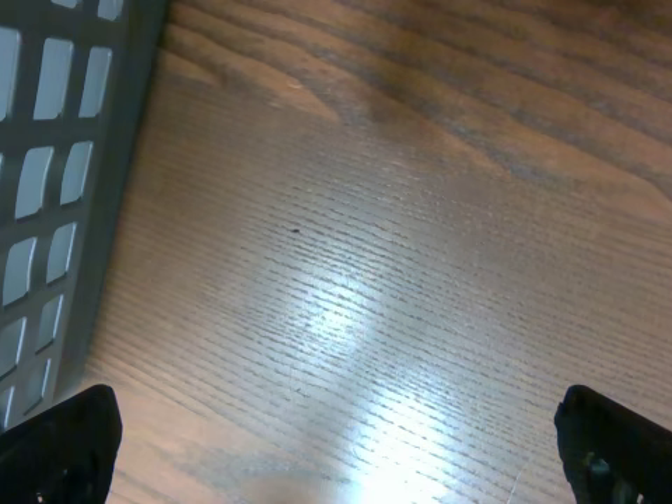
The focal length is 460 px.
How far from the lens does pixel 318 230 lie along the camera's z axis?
0.717ft

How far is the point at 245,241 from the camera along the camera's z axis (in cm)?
22.9

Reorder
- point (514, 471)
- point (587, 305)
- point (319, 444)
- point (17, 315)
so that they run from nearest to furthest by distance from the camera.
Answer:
point (17, 315)
point (587, 305)
point (514, 471)
point (319, 444)

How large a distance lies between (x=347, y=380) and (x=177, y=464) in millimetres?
129

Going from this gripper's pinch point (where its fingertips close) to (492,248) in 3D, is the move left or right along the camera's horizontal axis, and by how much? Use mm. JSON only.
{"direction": "right", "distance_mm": 71}

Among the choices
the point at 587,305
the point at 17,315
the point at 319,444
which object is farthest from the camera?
the point at 319,444

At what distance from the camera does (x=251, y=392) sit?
252 millimetres

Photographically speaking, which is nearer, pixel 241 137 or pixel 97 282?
pixel 241 137

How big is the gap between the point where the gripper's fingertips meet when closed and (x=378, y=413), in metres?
0.153

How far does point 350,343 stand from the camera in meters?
0.231

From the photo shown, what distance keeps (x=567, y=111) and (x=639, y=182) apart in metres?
0.041

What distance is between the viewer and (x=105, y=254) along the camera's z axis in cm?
23.8

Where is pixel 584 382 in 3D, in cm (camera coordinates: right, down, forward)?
(11.5, 6.1, 20.9)

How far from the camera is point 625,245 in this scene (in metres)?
0.190

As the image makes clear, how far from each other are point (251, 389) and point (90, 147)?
147mm

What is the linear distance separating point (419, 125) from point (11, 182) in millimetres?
153

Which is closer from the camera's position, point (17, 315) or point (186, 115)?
point (17, 315)

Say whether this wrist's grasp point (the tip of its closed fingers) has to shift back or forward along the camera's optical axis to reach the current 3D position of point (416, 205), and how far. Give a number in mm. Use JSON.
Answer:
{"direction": "forward", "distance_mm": 110}

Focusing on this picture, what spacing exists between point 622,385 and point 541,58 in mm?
148

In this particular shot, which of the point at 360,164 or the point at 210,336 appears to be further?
the point at 210,336

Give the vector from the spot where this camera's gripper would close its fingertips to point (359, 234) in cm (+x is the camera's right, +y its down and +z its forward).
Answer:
(1.2, -4.2, 12.0)

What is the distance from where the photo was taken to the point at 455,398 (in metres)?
0.225

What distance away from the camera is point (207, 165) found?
0.731 feet

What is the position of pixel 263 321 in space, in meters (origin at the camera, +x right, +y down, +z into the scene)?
(-0.038, 0.036, 0.239)

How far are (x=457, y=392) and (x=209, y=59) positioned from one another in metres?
0.198

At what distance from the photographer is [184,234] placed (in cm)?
23.6

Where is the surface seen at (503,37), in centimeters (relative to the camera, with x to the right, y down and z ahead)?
(6.6, -8.5, 18.0)
